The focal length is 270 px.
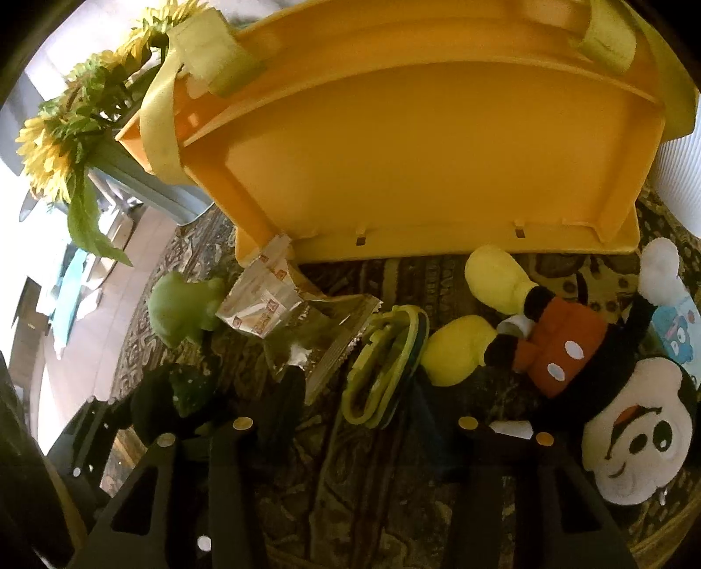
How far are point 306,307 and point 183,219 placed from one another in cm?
25.9

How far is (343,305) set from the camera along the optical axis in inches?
5.50

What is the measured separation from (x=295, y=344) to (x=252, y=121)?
110mm

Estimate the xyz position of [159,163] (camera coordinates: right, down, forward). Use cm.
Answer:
(-9.3, -6.6, 9.2)

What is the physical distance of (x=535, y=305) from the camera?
93mm

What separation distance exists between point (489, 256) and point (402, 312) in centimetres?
4.7

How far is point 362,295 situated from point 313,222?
0.06 metres

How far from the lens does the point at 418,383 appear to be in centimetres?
10.2

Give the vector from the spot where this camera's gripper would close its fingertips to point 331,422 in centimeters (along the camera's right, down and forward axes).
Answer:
(-1.3, 2.8, 0.3)

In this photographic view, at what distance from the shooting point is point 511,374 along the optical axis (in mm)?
113

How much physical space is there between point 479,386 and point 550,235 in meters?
0.10

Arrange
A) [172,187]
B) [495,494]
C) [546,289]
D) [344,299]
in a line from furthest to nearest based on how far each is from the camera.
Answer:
[172,187], [344,299], [546,289], [495,494]

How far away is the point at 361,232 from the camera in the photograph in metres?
0.16

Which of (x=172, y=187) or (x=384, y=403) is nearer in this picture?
(x=384, y=403)

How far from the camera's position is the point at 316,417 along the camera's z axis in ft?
0.44

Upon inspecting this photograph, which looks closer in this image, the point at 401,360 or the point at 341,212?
the point at 401,360

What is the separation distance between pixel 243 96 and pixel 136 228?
0.51 meters

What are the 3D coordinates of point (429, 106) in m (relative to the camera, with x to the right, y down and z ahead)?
(0.029, -0.075, 0.081)

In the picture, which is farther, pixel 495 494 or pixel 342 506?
pixel 342 506

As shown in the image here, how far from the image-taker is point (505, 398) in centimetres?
10.9

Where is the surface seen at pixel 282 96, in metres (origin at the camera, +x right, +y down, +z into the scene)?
(-0.025, -0.072, 0.073)

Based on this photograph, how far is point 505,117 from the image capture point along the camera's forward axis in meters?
0.08

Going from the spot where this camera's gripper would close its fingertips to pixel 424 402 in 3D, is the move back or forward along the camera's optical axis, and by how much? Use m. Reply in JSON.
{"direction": "back", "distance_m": 0.039}

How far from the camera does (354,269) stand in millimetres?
166

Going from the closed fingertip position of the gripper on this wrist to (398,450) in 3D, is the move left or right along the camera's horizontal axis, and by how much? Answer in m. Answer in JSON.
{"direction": "right", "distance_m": 0.021}

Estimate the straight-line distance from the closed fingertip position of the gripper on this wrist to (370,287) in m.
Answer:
0.05

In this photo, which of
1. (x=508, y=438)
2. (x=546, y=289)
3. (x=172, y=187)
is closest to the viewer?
(x=508, y=438)
